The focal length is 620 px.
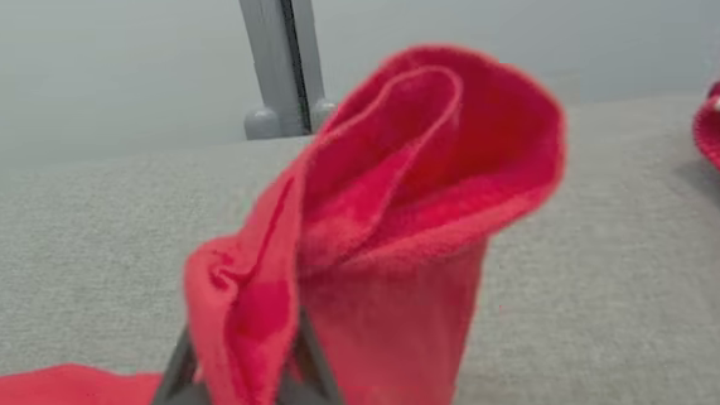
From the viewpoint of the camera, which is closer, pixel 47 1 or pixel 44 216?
pixel 44 216

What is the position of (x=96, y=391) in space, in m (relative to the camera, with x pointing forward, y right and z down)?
(0.190, -0.087, 0.063)

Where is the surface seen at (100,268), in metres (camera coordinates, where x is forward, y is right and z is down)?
(0.259, -0.115, 0.028)

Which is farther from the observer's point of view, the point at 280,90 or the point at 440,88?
the point at 280,90

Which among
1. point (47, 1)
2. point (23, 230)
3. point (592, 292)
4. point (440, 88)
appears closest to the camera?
point (440, 88)

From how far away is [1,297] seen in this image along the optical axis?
0.815 ft

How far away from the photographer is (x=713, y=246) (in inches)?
9.42

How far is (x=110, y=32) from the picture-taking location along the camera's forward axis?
23.69 inches

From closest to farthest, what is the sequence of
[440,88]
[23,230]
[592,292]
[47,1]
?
[440,88] < [592,292] < [23,230] < [47,1]

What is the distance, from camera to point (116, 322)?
227 millimetres

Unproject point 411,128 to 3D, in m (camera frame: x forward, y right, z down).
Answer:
(0.112, 0.009, -0.013)

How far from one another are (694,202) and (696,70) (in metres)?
0.41

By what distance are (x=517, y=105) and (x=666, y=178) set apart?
190 millimetres

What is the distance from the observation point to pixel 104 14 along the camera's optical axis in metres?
0.59

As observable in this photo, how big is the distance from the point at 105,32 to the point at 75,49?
41 millimetres

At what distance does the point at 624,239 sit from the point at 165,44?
1.625 ft

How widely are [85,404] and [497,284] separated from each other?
0.15 metres

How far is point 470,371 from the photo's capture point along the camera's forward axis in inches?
7.81

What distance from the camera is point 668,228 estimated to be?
0.25m

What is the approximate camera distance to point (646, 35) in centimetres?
60.5

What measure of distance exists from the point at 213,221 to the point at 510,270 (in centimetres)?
13.1

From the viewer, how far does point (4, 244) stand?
287mm
